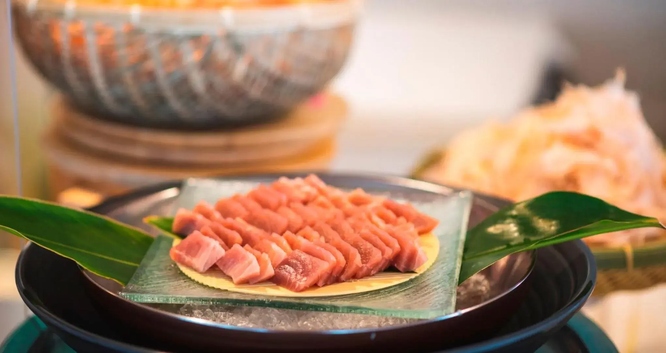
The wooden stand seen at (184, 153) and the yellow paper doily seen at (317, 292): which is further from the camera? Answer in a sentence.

The more distant is the wooden stand.

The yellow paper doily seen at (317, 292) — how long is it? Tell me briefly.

16.0cm or so.

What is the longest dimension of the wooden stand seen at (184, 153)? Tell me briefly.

Roughly 32.5cm.

